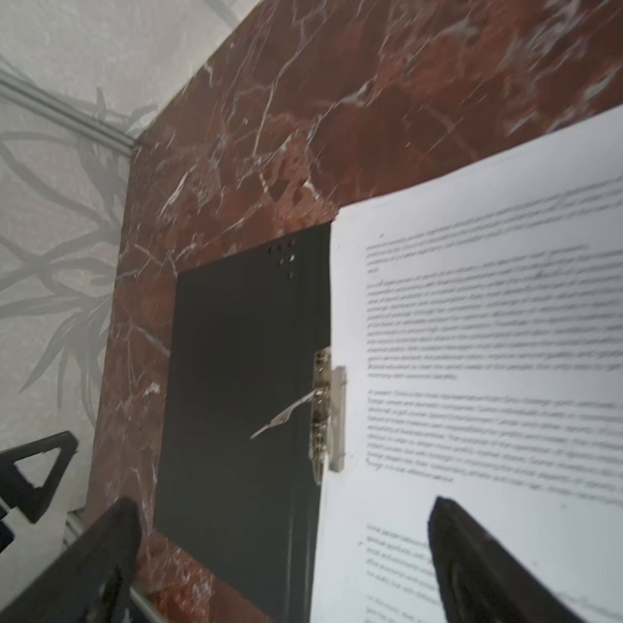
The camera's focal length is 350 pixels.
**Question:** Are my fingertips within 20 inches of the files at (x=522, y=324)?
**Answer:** yes

